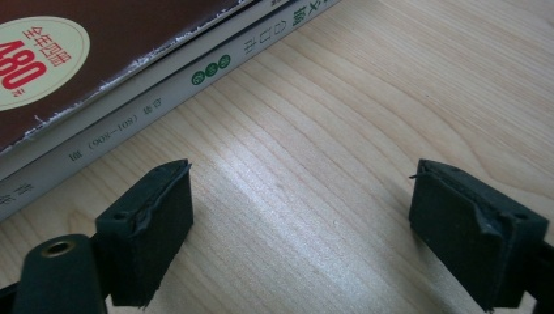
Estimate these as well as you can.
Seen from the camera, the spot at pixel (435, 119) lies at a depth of 4.9 inches.
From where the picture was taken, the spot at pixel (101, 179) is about 4.4 inches away.
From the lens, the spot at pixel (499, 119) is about 4.9 inches away.
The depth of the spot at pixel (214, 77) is 5.3 inches.
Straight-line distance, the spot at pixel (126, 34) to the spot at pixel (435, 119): 5.0 inches.
